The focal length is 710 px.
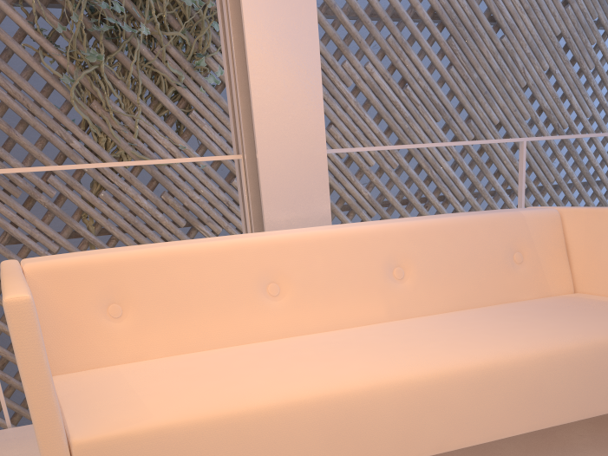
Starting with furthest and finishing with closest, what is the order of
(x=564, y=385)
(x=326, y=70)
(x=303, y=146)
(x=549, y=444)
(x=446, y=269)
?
(x=326, y=70)
(x=303, y=146)
(x=446, y=269)
(x=549, y=444)
(x=564, y=385)

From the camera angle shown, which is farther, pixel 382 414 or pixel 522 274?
pixel 522 274

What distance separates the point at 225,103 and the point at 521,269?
2081 millimetres

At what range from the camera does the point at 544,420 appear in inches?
36.1

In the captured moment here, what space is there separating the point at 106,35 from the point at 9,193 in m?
0.66

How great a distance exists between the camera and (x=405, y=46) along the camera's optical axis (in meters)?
3.60

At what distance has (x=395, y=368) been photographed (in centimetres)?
86

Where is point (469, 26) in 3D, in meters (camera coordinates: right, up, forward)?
(0.77, 0.87, 3.77)

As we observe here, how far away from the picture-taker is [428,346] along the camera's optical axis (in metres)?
0.94

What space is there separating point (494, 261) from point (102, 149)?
2024 mm

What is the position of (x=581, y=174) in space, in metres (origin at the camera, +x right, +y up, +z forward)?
(1.55, 0.28, 4.26)

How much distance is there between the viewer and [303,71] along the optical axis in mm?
1580

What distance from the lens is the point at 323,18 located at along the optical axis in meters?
3.40

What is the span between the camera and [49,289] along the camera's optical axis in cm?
104

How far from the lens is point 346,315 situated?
1.17 metres

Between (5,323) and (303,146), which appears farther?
(5,323)

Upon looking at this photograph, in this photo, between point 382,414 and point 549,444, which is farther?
point 549,444

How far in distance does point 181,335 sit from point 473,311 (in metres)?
0.47

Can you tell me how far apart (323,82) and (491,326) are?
2492 mm

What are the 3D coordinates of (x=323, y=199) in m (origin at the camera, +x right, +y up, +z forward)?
(0.04, 0.05, 1.60)

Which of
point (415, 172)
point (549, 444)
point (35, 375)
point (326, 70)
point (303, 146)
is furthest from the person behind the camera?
point (415, 172)

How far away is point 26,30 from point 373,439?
2446mm

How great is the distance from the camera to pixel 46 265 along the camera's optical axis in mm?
1053
